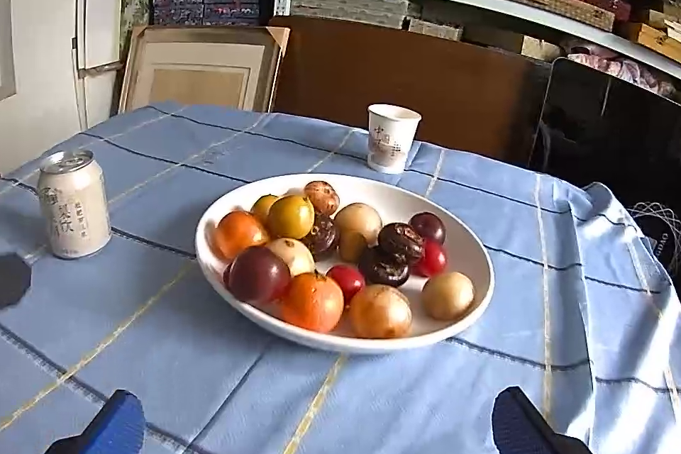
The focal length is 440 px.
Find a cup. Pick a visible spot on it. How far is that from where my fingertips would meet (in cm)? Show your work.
Where the fingertips would meet: at (323, 390), depth: about 12.9 cm
Cup: at (392, 138), depth: about 55.9 cm
Forward = object depth - fingertip depth = 55.9 - 12.9 = 43.0 cm
Right of the fingertips: about 9.5 cm
Down from the fingertips: about -21.1 cm
Distance = sqrt(forward^2 + right^2 + down^2) = sqrt(43.0^2 + 9.5^2 + (-21.1)^2) = 48.8 cm
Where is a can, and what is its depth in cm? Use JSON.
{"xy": [74, 206], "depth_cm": 33.3}
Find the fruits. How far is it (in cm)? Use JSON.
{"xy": [348, 281], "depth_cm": 32.5}
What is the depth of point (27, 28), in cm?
104.3
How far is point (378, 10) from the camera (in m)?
1.239
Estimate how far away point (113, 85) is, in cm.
151.2
